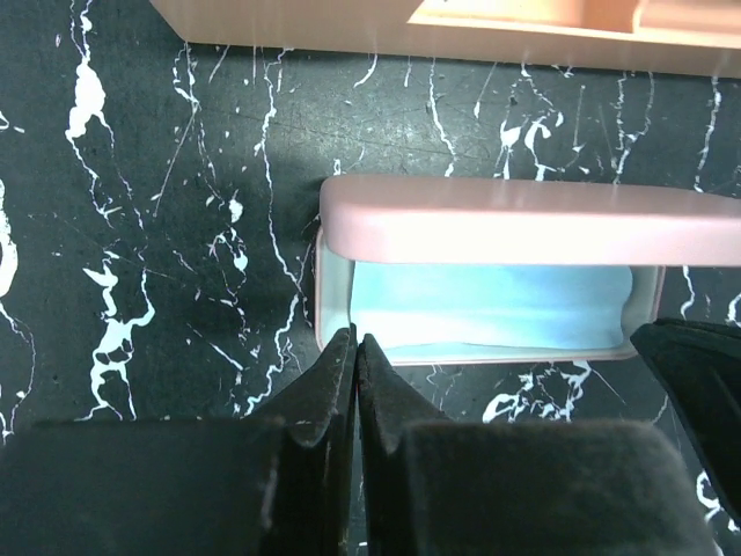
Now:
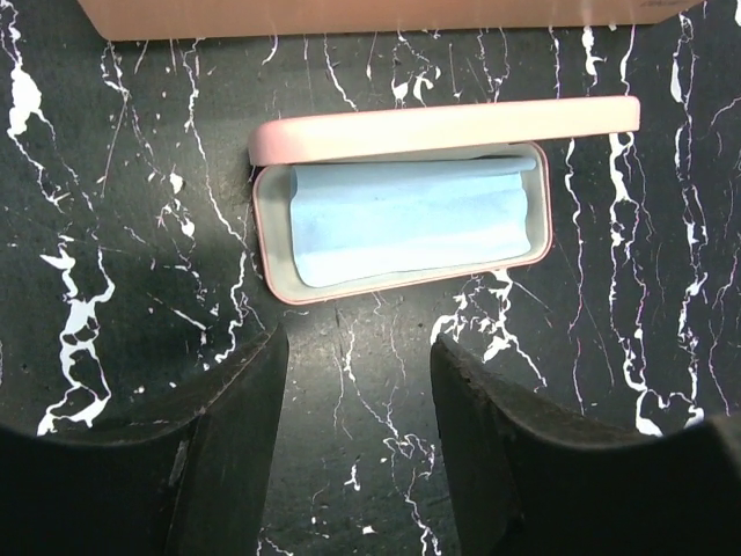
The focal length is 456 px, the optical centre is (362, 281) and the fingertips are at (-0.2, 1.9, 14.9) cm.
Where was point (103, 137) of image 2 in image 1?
[164, 150]
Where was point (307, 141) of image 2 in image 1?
[385, 239]
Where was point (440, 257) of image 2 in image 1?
[514, 337]
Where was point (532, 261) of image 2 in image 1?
[620, 356]
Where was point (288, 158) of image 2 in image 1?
[362, 254]
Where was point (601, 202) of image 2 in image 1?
[721, 294]
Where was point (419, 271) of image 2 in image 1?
[489, 347]
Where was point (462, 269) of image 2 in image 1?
[538, 354]
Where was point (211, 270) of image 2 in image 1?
[258, 310]
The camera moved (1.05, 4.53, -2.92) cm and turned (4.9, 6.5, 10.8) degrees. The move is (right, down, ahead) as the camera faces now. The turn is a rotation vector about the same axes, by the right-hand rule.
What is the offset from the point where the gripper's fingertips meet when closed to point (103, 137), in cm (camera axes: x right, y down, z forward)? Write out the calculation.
Match in image 1: (164, 150)
Lens distortion: small
Corrected for the turn = (164, 150) rotated by (-4.9, -6.5, -10.8) degrees = (85, 230)
Parallax in y = 230 - 137 = 93 px
Pixels from centre = 230 - 281 = -51 px
Depth = (focal length * move down - pixels from centre * move ahead) / parallax = (456 * 4.53 - (-51) * (-2.92)) / 93 = (2065.68 - 148.92) / 93 = 1916.76 / 93 = 20.6 cm
Right of the camera = (x - centre x) * depth / focal length = (103 - 362) * 20.6 / 456 = -11.7 cm
Down from the camera = (y - centre y) * depth / focal length = (137 - 281) * 20.6 / 456 = -6.5 cm
Offset = (right, down, depth) - fingertips = (-11.7, -6.5, 20.6) - (-0.2, 1.9, 14.9) = (-11.5, -8.4, 5.7) cm
If I closed now, would that point be between the fingertips? no
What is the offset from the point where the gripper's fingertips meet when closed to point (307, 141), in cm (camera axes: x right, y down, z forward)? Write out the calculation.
Match in image 1: (385, 239)
Lens distortion: small
Corrected for the turn = (385, 239) rotated by (-4.9, -6.5, -10.8) degrees = (329, 279)
Parallax in y = 279 - 141 = 138 px
Pixels from centre = 279 - 281 = -2 px
Depth = (focal length * move down - pixels from centre * move ahead) / parallax = (456 * 4.53 - (-2) * (-2.92)) / 138 = (2065.68 - 5.84) / 138 = 2059.84 / 138 = 14.9 cm
Right of the camera = (x - centre x) * depth / focal length = (307 - 362) * 14.9 / 456 = -1.8 cm
Down from the camera = (y - centre y) * depth / focal length = (141 - 281) * 14.9 / 456 = -4.6 cm
Offset = (right, down, depth) - fingertips = (-1.8, -4.6, 14.9) - (-0.2, 1.9, 14.9) = (-1.6, -6.5, 0.0) cm
If I closed now, would that point be between the fingertips? no
